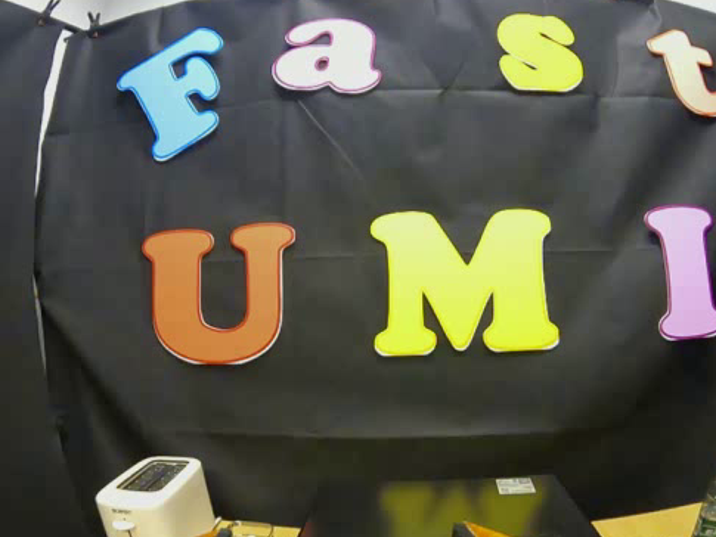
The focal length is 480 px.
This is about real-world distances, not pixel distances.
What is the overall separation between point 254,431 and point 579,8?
1.25 metres

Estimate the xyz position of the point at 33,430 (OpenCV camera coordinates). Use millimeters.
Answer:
(-643, 336, 713)

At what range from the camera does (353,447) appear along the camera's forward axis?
2.462ft

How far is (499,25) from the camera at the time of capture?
0.86 metres

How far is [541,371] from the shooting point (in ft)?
2.44

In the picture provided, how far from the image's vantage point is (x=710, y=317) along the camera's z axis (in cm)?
70.8

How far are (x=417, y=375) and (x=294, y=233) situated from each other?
1.164ft

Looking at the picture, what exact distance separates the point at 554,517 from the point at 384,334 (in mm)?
462

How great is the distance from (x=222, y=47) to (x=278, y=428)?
2.928 ft

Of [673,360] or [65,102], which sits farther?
[65,102]

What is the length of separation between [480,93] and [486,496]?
78.3 centimetres

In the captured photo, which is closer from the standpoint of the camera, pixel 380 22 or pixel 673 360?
pixel 673 360

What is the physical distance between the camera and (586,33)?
84.3 cm

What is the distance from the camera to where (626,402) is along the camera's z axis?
2.328 feet

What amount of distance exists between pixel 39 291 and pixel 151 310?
0.26 meters

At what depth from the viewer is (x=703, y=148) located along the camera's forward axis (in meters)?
0.74

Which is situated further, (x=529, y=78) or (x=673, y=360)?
(x=529, y=78)

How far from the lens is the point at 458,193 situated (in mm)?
828

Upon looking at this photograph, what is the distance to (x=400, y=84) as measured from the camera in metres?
0.85

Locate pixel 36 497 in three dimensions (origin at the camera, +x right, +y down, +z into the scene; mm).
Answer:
(-651, 494, 671)

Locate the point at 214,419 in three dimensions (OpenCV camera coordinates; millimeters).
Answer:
(-262, 308, 787)
